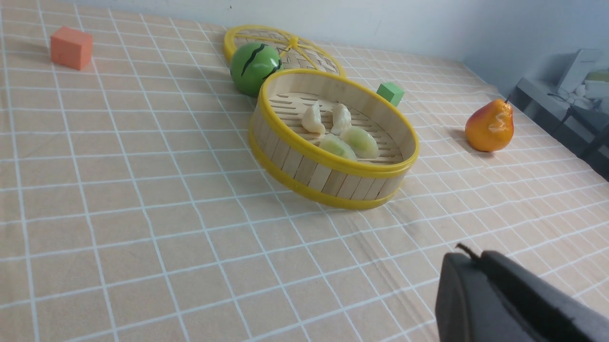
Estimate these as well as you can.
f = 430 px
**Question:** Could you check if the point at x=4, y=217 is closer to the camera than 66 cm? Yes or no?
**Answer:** yes

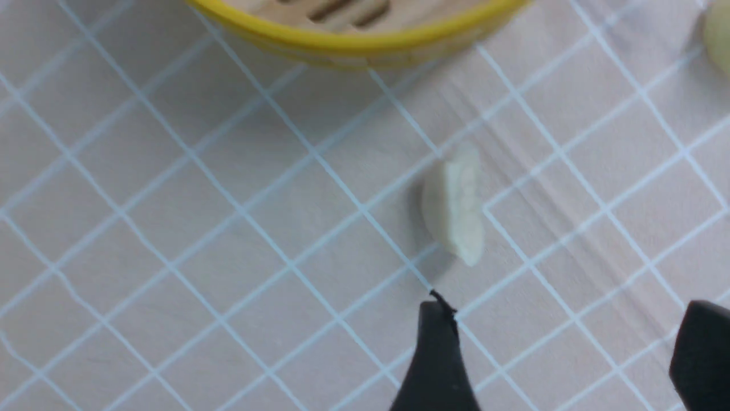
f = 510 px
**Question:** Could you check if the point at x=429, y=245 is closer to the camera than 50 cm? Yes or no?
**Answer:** yes

